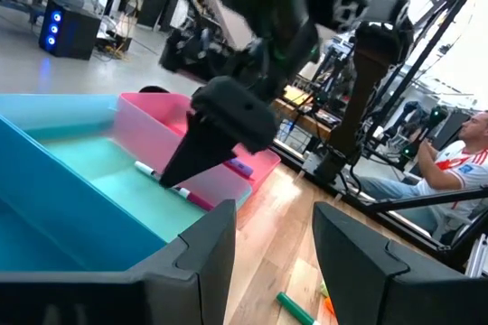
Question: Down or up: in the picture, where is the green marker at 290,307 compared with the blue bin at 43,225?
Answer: down

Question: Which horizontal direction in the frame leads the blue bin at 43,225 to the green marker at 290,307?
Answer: right

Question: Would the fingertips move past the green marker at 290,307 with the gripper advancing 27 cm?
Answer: Yes

